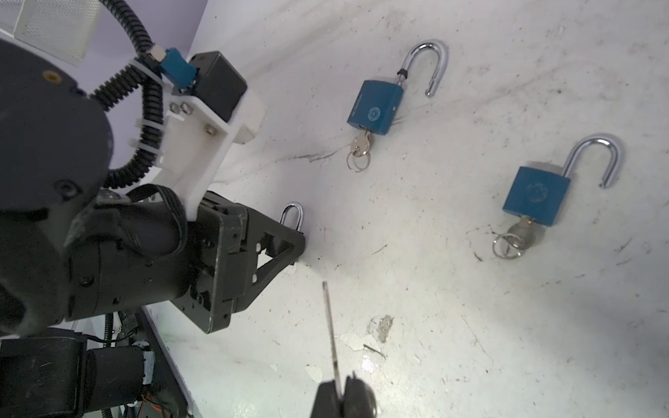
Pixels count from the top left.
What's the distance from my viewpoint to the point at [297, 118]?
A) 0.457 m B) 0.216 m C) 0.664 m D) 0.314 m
D
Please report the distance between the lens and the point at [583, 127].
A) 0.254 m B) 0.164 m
B
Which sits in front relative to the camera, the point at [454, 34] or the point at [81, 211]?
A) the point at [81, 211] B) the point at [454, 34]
A
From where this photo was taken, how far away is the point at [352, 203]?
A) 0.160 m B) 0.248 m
B
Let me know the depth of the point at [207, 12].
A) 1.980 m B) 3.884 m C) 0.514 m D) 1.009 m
C
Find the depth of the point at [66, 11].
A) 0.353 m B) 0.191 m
A
